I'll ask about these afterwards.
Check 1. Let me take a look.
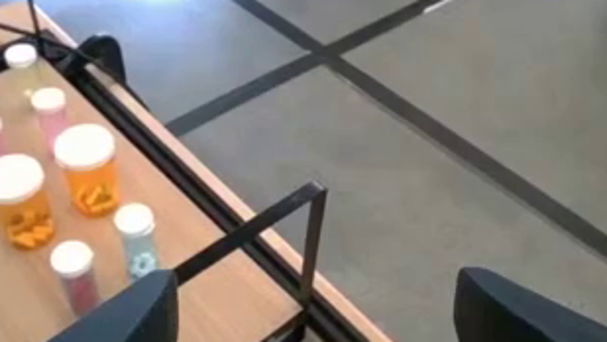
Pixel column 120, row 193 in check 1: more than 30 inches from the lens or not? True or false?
false
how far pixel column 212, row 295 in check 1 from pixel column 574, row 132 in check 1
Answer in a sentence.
The straight-line distance between pixel column 212, row 295 in check 1 and pixel column 574, row 132 in check 1 is 70.3 inches.
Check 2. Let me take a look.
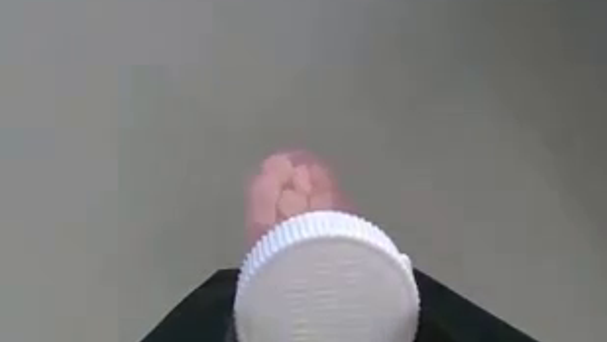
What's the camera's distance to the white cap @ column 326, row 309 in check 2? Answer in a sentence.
The distance between the lens and the white cap @ column 326, row 309 in check 2 is 3.0 inches.
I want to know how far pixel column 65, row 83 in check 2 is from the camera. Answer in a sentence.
The distance between the lens and pixel column 65, row 83 in check 2 is 6.5 inches.
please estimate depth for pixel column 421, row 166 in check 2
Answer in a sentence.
Pixel column 421, row 166 in check 2 sits 6.1 inches from the camera.
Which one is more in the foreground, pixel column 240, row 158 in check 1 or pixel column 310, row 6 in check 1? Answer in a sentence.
Comparing pixel column 240, row 158 in check 1 and pixel column 310, row 6 in check 1, the smaller distance from the camera belongs to pixel column 240, row 158 in check 1.
